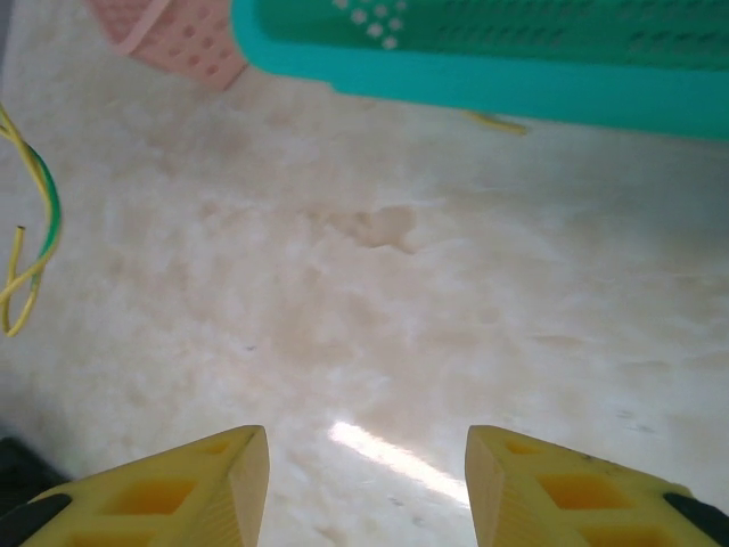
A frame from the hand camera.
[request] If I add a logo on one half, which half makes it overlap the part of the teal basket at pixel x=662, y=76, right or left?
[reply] right
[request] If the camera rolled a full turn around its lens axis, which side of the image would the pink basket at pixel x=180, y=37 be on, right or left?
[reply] left
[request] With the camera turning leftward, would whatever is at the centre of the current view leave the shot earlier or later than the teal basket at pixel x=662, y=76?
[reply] later
